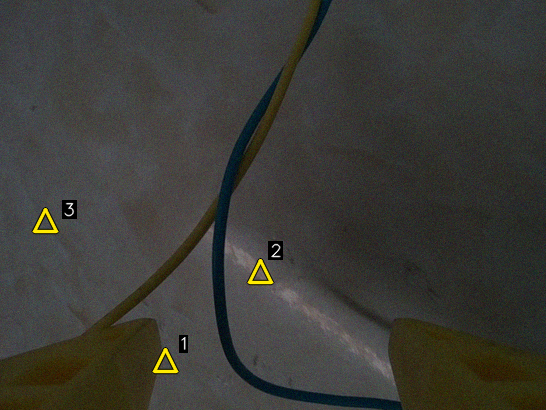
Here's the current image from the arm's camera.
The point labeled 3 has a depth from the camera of 20.2 centimetres.
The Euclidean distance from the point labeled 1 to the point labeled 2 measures 7.5 centimetres.
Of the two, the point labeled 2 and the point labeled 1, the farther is the point labeled 1.
